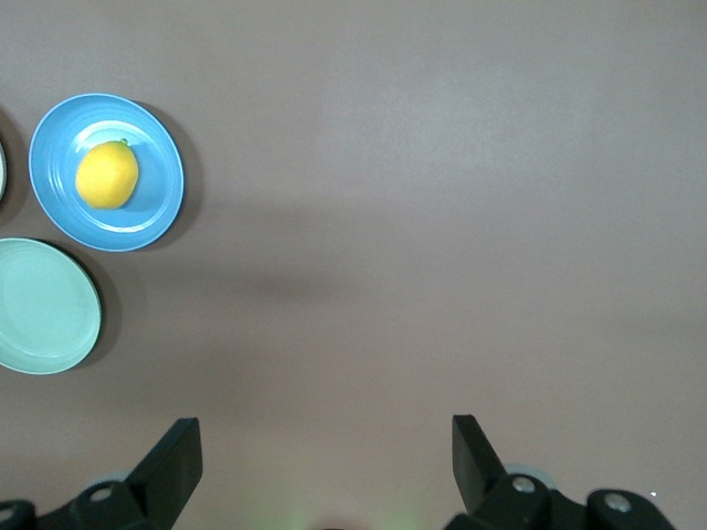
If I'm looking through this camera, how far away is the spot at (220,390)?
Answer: 63.7 centimetres
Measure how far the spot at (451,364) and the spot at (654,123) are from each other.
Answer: 41.1 centimetres
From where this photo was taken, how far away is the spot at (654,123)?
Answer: 53.4 centimetres
